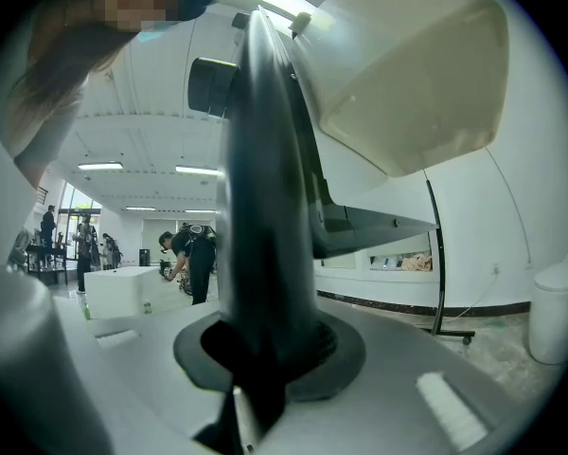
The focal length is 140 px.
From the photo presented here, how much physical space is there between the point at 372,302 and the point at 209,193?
5.023m

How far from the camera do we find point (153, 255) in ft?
15.748

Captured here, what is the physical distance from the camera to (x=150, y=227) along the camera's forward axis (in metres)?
4.908

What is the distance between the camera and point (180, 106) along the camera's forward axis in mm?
1342

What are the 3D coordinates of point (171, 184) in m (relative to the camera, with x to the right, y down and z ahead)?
(-3.212, -1.237, 3.303)

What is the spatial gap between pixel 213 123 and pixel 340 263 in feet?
9.646

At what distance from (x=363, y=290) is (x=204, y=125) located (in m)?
3.278

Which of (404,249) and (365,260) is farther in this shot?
(365,260)

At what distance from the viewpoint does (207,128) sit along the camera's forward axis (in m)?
1.878

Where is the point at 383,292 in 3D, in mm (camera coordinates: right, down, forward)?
(1077, 697, 1282)

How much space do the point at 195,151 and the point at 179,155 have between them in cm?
40.7

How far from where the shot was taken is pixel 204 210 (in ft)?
17.402

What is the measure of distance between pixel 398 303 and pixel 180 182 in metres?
5.046

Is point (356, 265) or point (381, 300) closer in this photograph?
point (381, 300)

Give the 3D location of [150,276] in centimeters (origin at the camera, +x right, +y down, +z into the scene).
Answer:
(-206.1, 76.9, 161.6)

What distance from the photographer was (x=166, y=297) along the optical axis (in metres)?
2.072

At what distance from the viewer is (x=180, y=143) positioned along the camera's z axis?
2.024 metres

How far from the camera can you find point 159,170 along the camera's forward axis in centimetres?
256.3

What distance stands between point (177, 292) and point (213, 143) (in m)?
3.093

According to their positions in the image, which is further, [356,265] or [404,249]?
[356,265]

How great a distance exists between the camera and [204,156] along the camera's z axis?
100.77 inches
